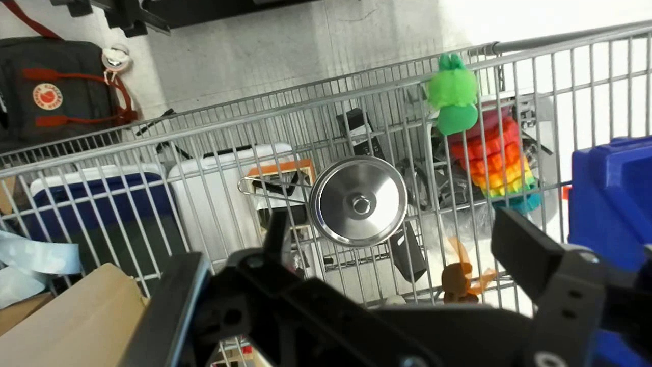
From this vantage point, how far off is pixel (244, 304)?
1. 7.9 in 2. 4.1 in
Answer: 2
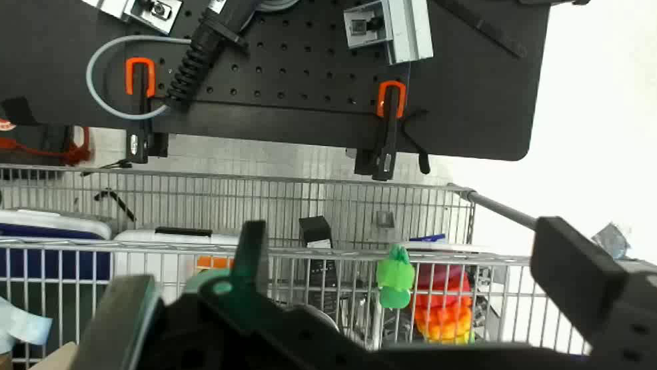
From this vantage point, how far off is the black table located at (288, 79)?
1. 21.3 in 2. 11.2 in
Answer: 1
